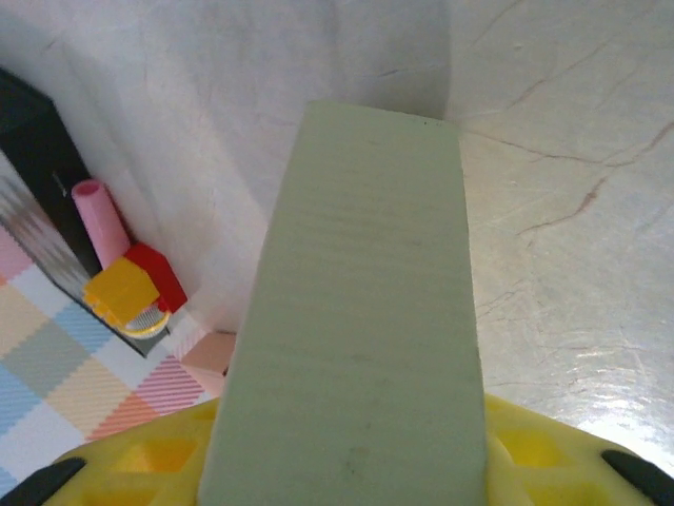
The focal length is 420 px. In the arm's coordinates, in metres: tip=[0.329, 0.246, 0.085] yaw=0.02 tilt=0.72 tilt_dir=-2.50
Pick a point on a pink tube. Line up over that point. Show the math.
Pink tube: at (95, 205)
Spot straight below the gripper: (468, 222)
Gap right in the picture ≈ -0.253 m
Gap up in the picture ≈ -0.107 m (measured parallel to the ground, though from here the point appears above the landing spot)
Picture right, in the arm's axes = (cos(yaw), sin(yaw)) = (cos(0.02), sin(0.02)) = (1.000, 0.020)
Picture up, in the arm's axes = (-sin(yaw), cos(yaw)) = (-0.020, 1.000)
Move = gap right × picture right + gap up × picture up = -0.253 × (1.000, 0.020) + (-0.107) × (-0.020, 1.000) = (-0.251, -0.112) m
New position = tip + move = (0.329, 0.246) + (-0.251, -0.112) = (0.078, 0.134) m
Distance to move = √((-0.251)² + (-0.112)²) = 0.275 m
Already lined up (within 0.02 m)? 0.275 ≥ 0.02, so no
